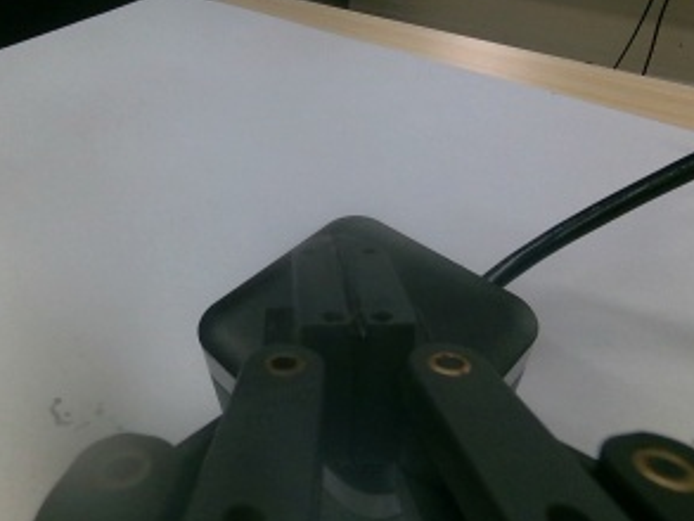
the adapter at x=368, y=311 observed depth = 8.3cm.
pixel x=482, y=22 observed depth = 136.9cm.
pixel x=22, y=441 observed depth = 15.4cm.
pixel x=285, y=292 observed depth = 10.2cm.
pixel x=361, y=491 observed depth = 7.9cm.
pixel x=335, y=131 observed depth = 28.7cm.
